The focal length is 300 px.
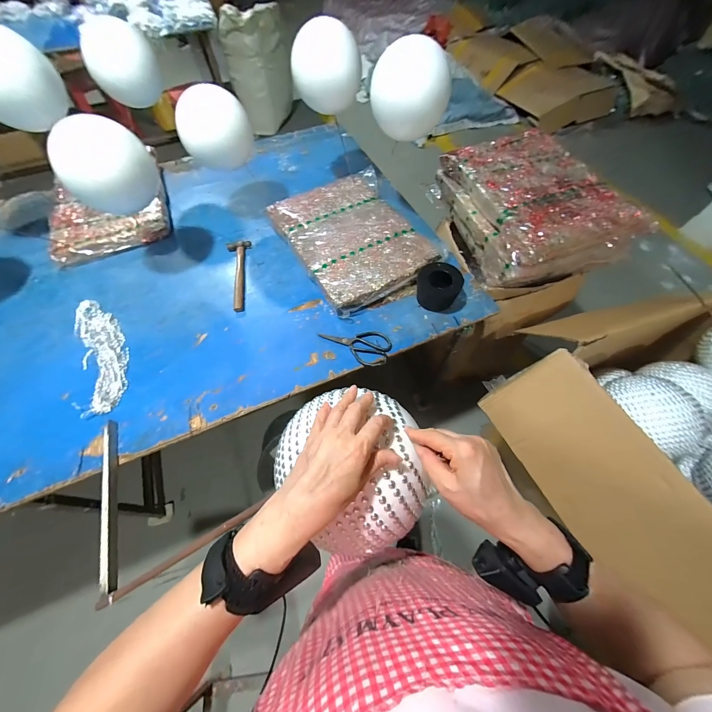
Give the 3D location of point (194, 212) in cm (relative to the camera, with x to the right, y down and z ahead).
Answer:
(-58.8, -52.1, 108.4)

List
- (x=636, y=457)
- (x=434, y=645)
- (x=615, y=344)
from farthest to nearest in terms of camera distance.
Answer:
(x=615, y=344) > (x=636, y=457) > (x=434, y=645)

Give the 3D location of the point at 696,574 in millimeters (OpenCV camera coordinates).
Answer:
(706, 453, 619)

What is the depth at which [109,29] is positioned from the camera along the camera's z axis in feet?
2.876

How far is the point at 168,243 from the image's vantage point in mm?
1006

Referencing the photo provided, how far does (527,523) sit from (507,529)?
18mm

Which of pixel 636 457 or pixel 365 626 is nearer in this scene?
pixel 365 626

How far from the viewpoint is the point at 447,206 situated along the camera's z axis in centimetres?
108.6

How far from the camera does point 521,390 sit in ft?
2.579

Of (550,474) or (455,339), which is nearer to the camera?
(550,474)

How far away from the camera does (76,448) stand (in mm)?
651

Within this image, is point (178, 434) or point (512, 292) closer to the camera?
point (178, 434)

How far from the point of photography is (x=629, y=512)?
682mm

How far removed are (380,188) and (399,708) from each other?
47.69 inches

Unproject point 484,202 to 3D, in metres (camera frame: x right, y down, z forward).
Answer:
(0.387, -0.462, 0.900)

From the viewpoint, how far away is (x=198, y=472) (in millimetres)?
1270

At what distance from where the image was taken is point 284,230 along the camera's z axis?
94.4cm

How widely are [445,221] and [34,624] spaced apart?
2618 mm

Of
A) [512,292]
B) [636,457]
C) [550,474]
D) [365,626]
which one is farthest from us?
[512,292]

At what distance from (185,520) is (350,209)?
136.8cm

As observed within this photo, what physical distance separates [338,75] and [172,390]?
980mm

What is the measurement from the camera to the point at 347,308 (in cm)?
79.0

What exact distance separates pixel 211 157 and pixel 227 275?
0.351 meters
